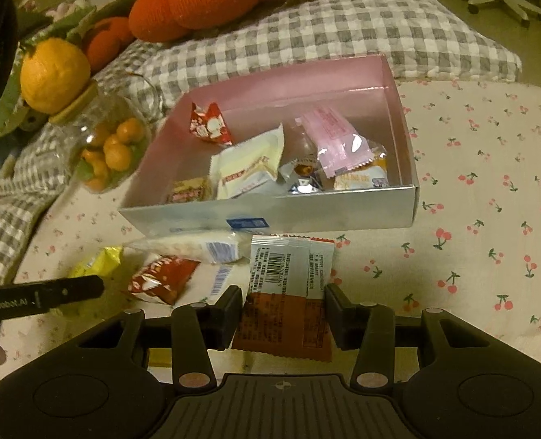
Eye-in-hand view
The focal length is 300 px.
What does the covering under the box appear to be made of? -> Printed fabric
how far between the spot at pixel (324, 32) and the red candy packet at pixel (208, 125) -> About 0.188 m
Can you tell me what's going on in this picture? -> A black gripper is at a brownish-orange packet in front of an open box of small wrapped packets, on a patterned cloth with orange and yellow pumpkin-like decorations behind.
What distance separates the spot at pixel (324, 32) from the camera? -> About 0.325 m
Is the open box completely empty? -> No, there are several small wrapped packets inside it.
